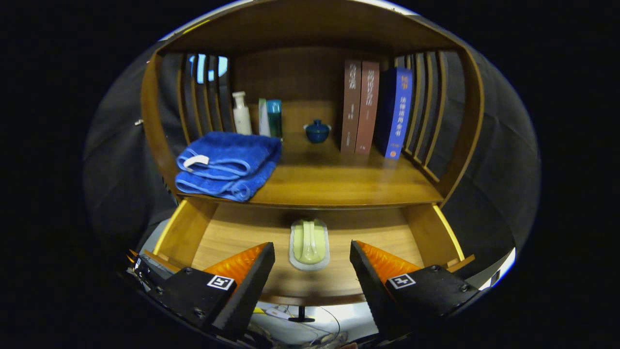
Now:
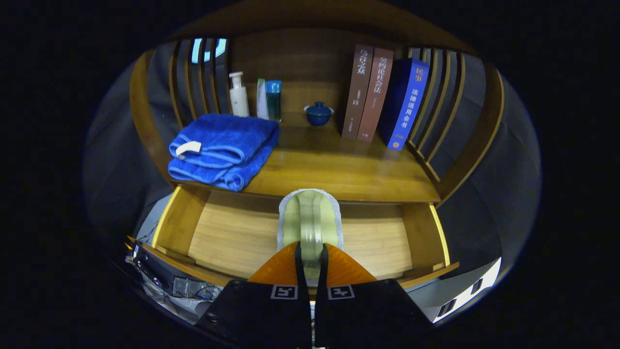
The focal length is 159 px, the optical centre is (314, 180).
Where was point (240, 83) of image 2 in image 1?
[242, 103]
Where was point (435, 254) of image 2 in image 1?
[447, 252]
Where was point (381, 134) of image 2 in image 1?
[378, 145]
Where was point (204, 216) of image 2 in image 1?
[208, 232]
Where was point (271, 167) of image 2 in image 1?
[275, 181]
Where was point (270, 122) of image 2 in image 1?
[272, 140]
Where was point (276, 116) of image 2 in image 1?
[277, 136]
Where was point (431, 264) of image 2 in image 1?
[445, 261]
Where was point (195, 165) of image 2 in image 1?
[203, 177]
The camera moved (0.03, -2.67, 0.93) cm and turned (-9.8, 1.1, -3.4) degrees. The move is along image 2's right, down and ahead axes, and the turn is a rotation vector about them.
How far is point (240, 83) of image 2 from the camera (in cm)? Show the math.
Match in image 1: (242, 103)
Lens distortion: too large to triangulate
Estimated depth ~ 28.5 cm
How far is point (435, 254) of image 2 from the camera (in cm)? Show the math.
Match in image 1: (447, 252)
Lens distortion: too large to triangulate
Estimated depth ~ 18.3 cm
